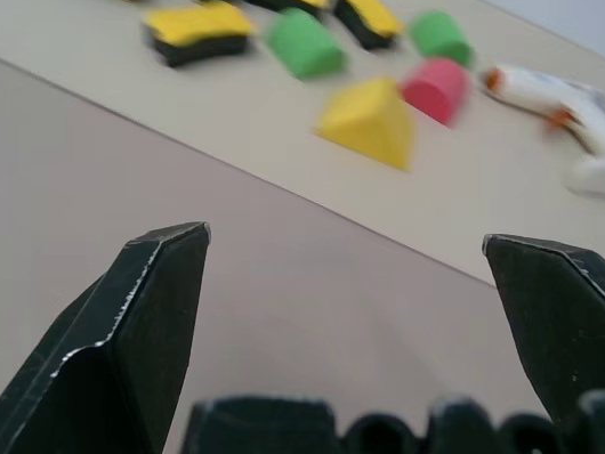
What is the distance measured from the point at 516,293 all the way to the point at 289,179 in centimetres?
18.6

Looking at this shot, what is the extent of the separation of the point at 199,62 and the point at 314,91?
81 mm

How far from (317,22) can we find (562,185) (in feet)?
0.738

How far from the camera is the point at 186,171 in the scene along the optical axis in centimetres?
24.6

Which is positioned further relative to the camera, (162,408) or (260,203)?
(260,203)

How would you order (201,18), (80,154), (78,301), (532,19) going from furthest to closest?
(532,19)
(201,18)
(80,154)
(78,301)

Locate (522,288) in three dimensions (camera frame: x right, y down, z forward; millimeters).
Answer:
(43, 12, 86)

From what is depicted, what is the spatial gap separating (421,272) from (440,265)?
14 millimetres

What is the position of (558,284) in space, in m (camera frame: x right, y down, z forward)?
(0.043, 0.010, 0.074)

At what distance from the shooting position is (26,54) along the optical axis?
26.6 cm

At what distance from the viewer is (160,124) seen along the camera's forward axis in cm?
26.1

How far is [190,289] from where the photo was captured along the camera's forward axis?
0.086m

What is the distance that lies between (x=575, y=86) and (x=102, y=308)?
1.470ft

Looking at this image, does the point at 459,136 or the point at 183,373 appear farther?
the point at 459,136

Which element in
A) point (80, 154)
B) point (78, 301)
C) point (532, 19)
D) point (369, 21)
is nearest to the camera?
point (78, 301)

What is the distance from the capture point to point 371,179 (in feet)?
0.928

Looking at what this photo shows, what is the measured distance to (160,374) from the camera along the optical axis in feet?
0.229

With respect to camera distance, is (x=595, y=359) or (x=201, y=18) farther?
(x=201, y=18)

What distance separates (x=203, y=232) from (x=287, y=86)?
23.9cm

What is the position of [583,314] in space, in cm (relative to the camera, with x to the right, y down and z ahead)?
(4.3, 1.3, 6.7)

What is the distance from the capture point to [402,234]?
261 millimetres

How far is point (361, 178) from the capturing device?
280 mm

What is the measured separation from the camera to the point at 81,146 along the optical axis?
23.7 centimetres
